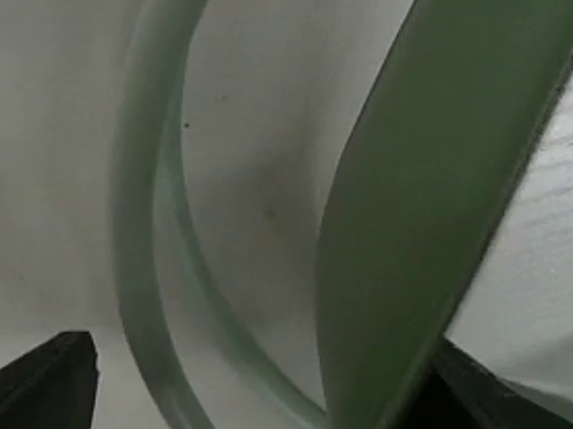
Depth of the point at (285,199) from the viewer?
0.148 metres.
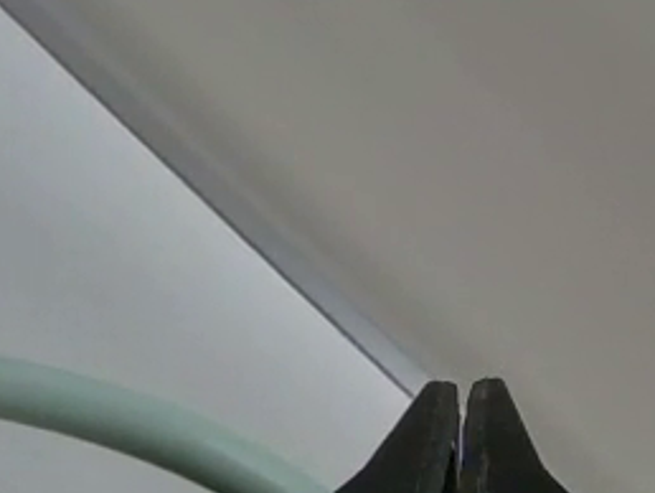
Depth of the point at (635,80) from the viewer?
0.519 metres.
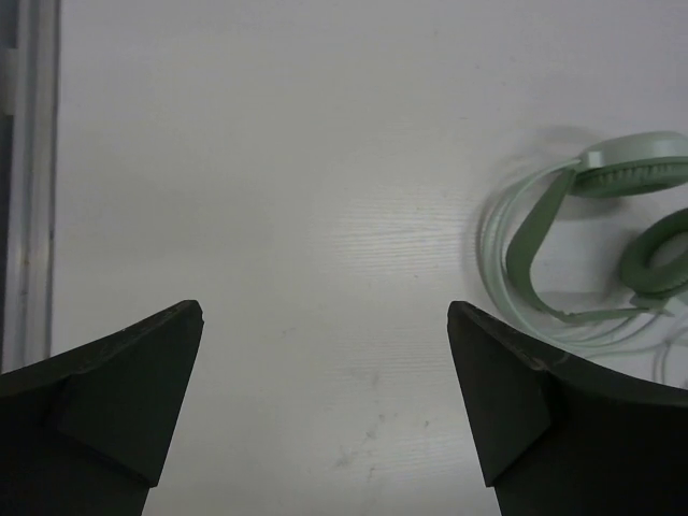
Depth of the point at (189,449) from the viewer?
0.362 metres.
